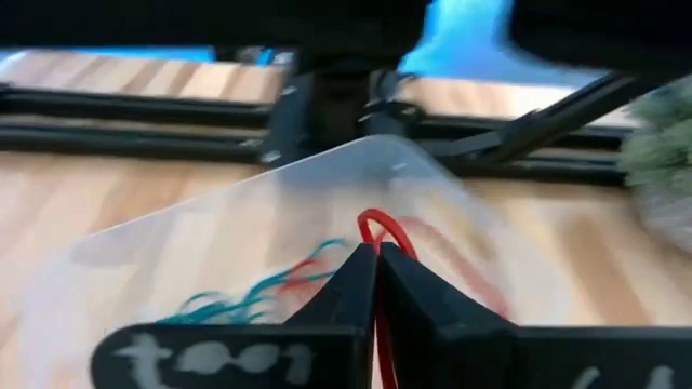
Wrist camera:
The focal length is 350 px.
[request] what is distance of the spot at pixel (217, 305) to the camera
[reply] Maybe 8.4 in.
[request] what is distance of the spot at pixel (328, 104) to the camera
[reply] Maybe 10.5 in.
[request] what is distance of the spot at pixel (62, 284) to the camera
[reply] Maybe 8.5 in.
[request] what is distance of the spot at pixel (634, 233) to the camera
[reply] Maybe 11.0 in.
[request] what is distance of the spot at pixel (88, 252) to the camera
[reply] Maybe 9.2 in.
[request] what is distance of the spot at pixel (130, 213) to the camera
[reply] Maybe 10.2 in.
